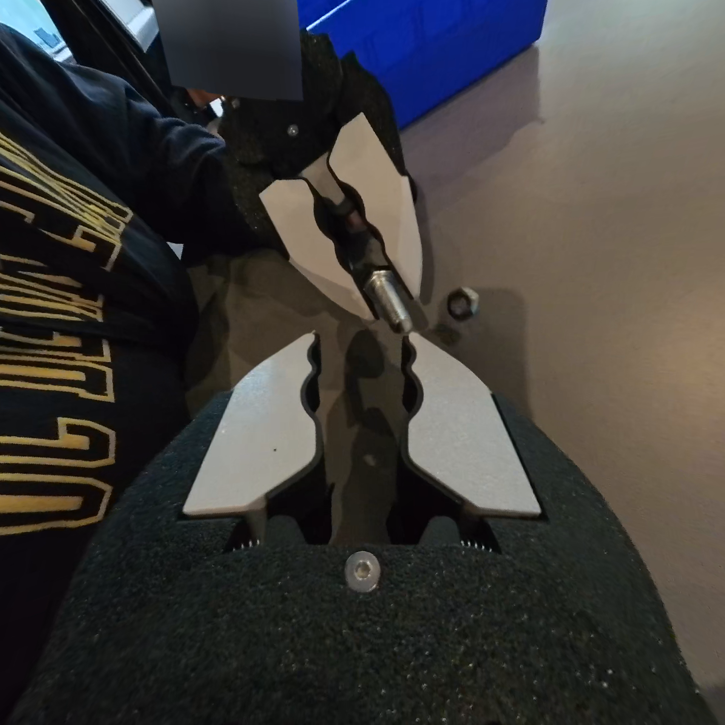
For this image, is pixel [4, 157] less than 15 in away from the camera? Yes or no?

Yes

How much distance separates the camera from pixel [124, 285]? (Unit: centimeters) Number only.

19.8

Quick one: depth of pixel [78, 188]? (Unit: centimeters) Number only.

20.9

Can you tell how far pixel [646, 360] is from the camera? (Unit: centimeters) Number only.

14.4

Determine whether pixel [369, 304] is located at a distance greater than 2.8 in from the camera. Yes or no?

Yes

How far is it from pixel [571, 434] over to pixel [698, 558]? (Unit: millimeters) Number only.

54

